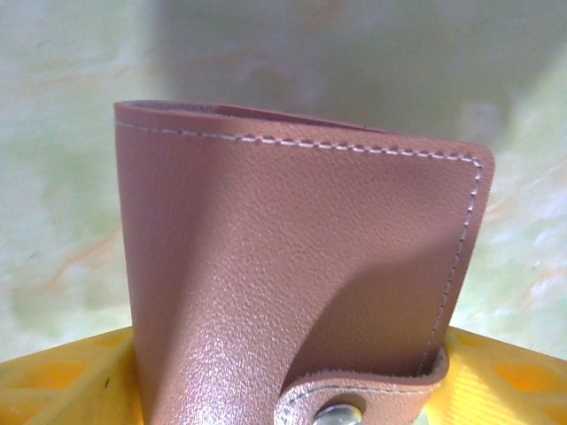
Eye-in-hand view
In three-dimensional space, how far apart are the surface at (123, 375) and the surface at (166, 336)?
=> 1.7 centimeters.
Give me the range from the camera to the surface at (240, 335).
[a] 10.5 centimeters [b] 4.1 centimeters [c] 2.6 centimeters [d] 6.6 centimeters
=> d
So how far away from us is the surface at (313, 83) in this picture?
[a] 9.2 centimeters [b] 19.8 centimeters [c] 4.3 centimeters
=> a
By what amount is the surface at (483, 234) deeper than the surface at (166, 336)?
[a] 2.9 centimeters [b] 4.4 centimeters
=> b
is the surface at (517, 323) further away than 7.9 centimeters from cam
[a] Yes [b] No
=> a
Need depth of the surface at (123, 375) from the camera.
[a] 4.3 centimeters [b] 7.5 centimeters [c] 2.5 centimeters [d] 13.0 centimeters
=> b
